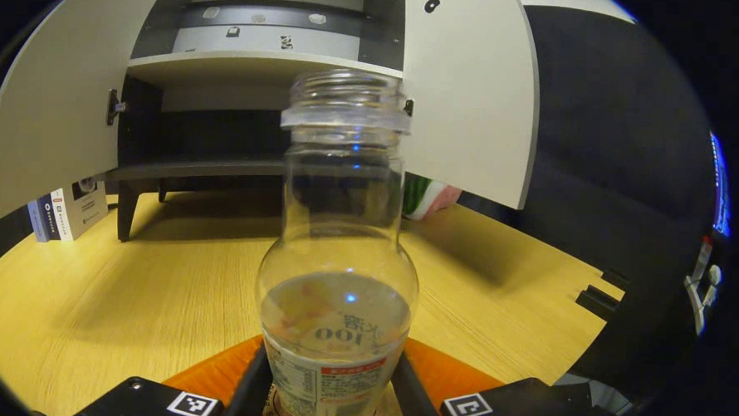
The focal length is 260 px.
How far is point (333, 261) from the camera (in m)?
0.08
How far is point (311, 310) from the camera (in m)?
0.08
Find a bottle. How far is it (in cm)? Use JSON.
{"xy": [335, 277], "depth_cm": 8.0}
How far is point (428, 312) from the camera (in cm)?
26.7
